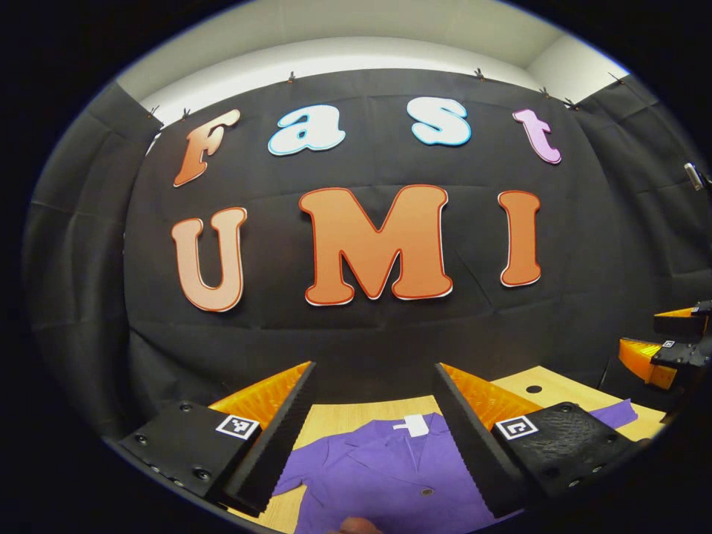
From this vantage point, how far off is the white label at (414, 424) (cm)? 47.8 centimeters
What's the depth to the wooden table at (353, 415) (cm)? 57.2 centimeters
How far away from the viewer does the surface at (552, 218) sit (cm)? 50.8 centimeters
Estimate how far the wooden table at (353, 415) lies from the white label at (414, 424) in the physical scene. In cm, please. 18.7 centimeters
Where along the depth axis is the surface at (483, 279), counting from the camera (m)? 0.564 meters
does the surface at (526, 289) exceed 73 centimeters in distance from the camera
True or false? False
